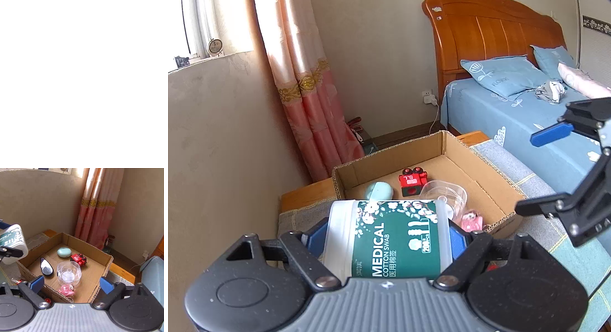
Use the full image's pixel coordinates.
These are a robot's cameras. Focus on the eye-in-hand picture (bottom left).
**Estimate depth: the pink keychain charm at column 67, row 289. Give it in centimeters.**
26.1 cm

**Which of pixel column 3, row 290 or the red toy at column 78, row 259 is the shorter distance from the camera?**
pixel column 3, row 290

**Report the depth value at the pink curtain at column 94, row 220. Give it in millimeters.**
760 mm

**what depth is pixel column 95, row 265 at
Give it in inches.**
15.8 in

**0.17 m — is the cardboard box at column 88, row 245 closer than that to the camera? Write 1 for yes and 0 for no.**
0

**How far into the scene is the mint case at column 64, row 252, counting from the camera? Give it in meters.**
0.379 m

